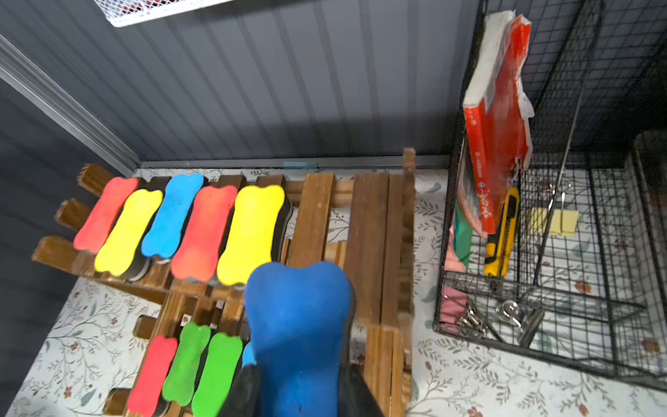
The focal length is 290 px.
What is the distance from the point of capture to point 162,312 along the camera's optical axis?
34.1 centimetres

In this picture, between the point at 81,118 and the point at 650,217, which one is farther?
the point at 81,118

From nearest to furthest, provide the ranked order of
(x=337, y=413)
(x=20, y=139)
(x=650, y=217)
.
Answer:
1. (x=337, y=413)
2. (x=650, y=217)
3. (x=20, y=139)

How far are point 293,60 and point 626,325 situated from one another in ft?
1.719

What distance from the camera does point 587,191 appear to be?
0.464 meters

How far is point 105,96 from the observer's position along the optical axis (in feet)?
1.838

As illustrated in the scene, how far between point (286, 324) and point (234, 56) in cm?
45.3

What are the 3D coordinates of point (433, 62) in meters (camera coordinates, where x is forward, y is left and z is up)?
(0.410, -0.130, 0.181)

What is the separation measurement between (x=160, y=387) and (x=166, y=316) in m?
0.080

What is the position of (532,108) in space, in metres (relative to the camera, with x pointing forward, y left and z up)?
(0.452, -0.279, 0.132)

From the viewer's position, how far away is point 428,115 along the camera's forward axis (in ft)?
1.586

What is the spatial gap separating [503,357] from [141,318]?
1.466ft

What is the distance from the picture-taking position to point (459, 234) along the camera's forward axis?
395 mm

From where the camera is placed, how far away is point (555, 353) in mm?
380

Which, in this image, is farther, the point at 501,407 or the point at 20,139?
the point at 20,139

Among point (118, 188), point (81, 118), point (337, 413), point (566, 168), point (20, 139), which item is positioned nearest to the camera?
point (337, 413)

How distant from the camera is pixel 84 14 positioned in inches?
16.50

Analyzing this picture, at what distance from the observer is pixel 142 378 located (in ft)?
0.940

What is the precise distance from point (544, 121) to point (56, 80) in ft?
2.898

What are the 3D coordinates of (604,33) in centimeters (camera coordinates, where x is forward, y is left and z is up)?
(35.1, -28.7, 17.4)

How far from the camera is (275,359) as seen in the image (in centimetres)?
9.1

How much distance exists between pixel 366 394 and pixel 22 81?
808 millimetres

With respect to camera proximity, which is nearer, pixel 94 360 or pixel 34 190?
pixel 94 360
